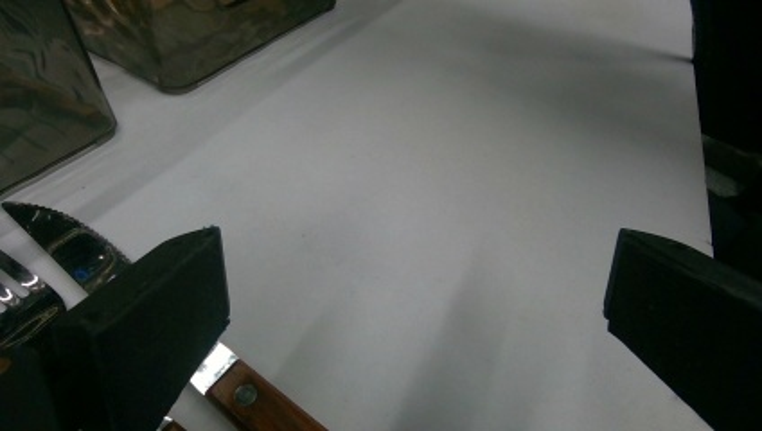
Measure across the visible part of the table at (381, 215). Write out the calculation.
True size: about 29.0 cm
Endpoints: (76, 215), (707, 215)
Size in pixels = 707 - 76 = 631 px
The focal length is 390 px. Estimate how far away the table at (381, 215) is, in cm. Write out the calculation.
Depth = focal length * true size / size in pixels = 390 * 29.0 / 631 = 17.9 cm
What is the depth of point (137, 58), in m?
0.185
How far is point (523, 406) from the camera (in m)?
0.127
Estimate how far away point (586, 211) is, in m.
0.190
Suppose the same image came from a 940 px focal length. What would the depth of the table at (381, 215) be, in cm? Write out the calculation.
Depth = focal length * true size / size in pixels = 940 * 29.0 / 631 = 43.2 cm
